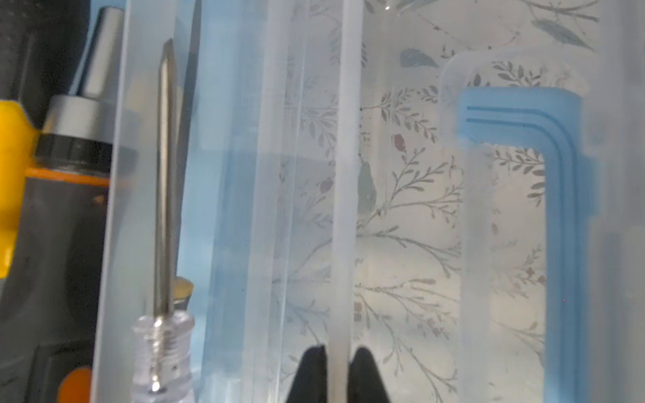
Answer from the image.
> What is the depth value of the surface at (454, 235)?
24 centimetres.
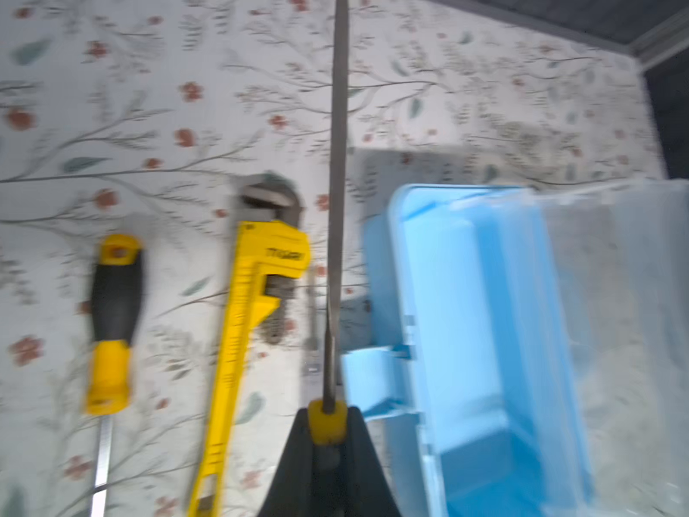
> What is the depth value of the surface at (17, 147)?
19 centimetres.
